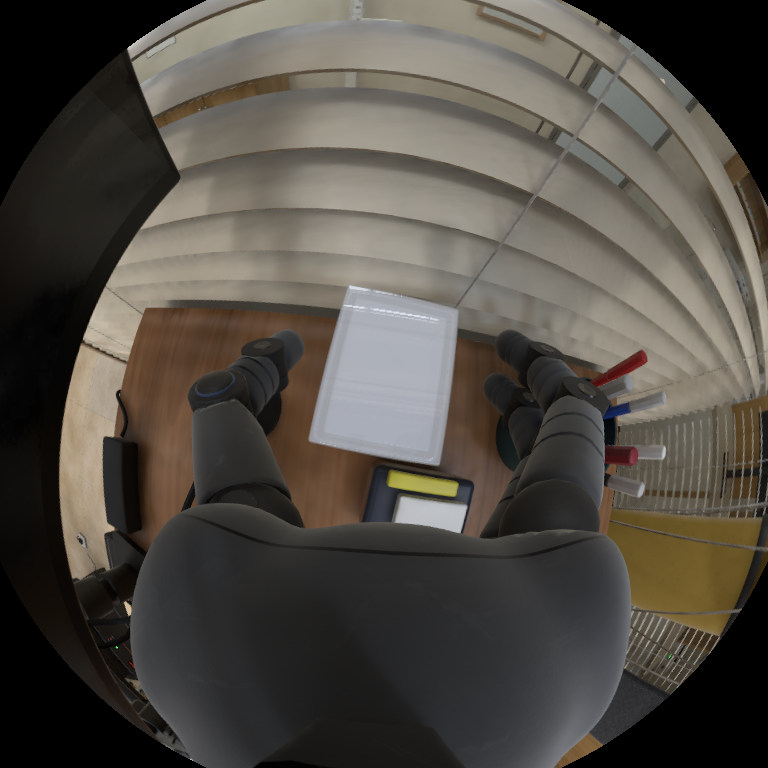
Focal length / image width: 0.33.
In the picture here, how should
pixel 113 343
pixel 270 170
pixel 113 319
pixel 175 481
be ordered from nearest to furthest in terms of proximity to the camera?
pixel 270 170
pixel 175 481
pixel 113 319
pixel 113 343

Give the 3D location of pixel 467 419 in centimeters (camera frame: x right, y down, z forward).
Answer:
(8.1, 3.4, 23.6)

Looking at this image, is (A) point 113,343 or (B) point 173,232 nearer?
(B) point 173,232

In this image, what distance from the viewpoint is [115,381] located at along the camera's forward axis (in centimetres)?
84.4

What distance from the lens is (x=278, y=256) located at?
195 mm

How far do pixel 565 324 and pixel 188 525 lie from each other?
1.024ft

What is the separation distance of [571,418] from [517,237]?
0.13 m

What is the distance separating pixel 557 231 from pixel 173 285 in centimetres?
39.8

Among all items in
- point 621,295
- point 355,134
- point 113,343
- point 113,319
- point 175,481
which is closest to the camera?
point 355,134

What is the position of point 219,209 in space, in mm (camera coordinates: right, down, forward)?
(-111, -118, 118)

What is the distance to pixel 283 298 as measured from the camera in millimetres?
245

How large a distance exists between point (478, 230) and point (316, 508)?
0.25 m

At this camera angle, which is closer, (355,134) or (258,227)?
(355,134)

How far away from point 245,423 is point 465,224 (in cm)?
15.6

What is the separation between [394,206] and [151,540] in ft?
1.32

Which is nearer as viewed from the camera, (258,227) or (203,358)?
(258,227)

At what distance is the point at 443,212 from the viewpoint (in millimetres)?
126

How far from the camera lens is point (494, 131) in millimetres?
75

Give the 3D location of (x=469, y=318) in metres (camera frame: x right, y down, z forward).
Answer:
(0.091, -0.070, 0.256)

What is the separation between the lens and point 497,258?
0.547 feet

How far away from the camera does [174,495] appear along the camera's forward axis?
186mm

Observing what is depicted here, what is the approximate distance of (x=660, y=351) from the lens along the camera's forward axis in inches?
7.71

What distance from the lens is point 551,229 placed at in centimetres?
12.5
